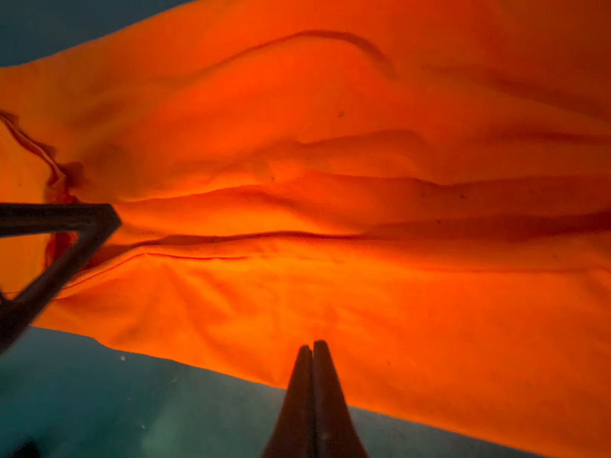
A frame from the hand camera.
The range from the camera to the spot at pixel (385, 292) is 5.6 in.
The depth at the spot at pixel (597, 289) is 4.4 in.
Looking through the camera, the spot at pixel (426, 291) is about 5.3 in away.
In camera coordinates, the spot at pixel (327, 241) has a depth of 5.7 in.
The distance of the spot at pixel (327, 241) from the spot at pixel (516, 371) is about 4.3 in.
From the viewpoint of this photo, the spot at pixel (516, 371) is 5.0 in away.
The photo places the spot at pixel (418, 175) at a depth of 4.9 in.
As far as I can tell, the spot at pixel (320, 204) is 5.7 in from the camera.
